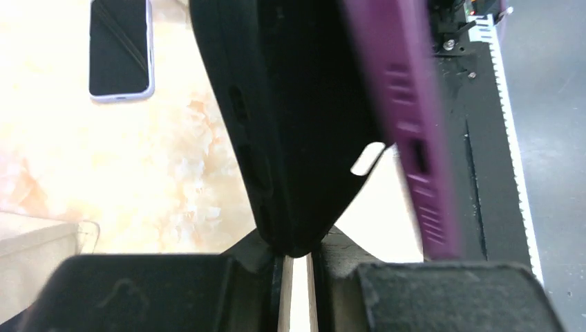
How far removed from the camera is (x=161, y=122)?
0.365 m

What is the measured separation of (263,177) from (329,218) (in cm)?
2.5

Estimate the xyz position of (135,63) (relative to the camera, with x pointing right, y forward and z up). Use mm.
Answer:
(-204, 371, 129)

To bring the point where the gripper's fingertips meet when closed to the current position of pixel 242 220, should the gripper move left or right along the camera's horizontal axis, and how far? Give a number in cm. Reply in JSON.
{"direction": "left", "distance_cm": 6.3}

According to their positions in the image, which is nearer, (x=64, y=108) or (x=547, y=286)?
(x=547, y=286)

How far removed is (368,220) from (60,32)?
460mm

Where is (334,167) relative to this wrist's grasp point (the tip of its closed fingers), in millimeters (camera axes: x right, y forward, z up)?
(9, -76, 19)

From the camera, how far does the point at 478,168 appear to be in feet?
1.236

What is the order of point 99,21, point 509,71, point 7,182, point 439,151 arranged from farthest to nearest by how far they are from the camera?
point 509,71 > point 99,21 > point 7,182 > point 439,151

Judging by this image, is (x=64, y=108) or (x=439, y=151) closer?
(x=439, y=151)

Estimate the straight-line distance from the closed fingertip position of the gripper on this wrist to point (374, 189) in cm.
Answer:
23.6

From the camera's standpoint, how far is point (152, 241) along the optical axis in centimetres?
33.0

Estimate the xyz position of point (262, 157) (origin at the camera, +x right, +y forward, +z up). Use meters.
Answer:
(-0.007, 0.064, 0.002)

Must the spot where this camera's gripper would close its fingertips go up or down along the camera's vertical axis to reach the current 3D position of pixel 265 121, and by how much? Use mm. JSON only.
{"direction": "up", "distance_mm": 28}

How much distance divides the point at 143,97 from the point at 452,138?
0.397 metres

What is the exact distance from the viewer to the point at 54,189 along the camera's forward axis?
1.098 feet

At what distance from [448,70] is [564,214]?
0.768ft

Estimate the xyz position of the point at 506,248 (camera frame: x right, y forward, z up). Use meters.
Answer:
(0.250, 0.353, -0.099)

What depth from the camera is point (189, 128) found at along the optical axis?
1.198ft

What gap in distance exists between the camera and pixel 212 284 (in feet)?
0.131

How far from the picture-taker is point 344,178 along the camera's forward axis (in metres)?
0.077

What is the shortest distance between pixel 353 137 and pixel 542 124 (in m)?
0.461

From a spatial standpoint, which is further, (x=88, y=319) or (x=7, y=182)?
(x=7, y=182)

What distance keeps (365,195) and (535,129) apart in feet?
0.838

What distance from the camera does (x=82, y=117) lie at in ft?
1.175

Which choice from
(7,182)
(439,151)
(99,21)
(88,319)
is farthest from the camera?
(99,21)

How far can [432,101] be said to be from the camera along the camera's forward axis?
0.048 m
